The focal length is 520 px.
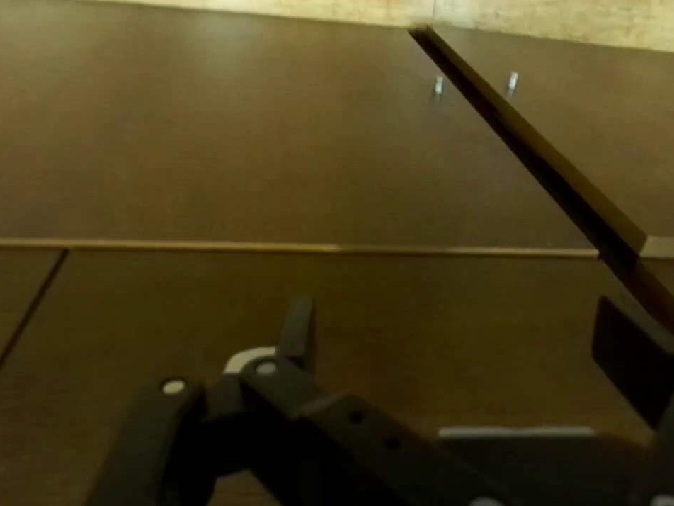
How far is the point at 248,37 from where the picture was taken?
32.79 inches

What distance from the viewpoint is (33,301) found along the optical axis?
0.283 meters

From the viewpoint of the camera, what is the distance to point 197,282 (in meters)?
0.304

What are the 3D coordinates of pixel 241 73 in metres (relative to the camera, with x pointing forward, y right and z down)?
(0.662, -0.120, -0.227)

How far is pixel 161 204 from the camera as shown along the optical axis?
373 millimetres

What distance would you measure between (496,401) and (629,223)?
0.712 ft

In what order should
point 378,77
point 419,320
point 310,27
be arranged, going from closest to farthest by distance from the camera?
point 419,320, point 378,77, point 310,27

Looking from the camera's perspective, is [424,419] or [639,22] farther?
[639,22]

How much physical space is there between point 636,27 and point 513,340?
3.473 feet

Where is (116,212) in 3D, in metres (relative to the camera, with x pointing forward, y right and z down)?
(0.359, -0.150, -0.027)

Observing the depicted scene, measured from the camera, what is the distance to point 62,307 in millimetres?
280

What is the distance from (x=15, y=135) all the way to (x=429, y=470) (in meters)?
0.485

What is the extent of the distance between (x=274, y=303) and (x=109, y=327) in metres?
0.085

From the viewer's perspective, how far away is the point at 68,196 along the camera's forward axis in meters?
0.372

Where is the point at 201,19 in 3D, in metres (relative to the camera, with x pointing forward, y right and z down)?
(0.912, -0.234, -0.404)

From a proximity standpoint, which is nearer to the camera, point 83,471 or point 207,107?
point 83,471

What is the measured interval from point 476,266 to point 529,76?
1.635ft

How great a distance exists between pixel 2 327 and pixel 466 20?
1.005 meters

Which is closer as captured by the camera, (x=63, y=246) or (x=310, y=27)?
(x=63, y=246)

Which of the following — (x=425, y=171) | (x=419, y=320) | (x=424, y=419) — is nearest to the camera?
(x=424, y=419)

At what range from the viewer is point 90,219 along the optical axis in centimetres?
35.0

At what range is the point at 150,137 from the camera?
467 millimetres

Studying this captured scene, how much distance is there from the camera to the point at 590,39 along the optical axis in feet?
3.465
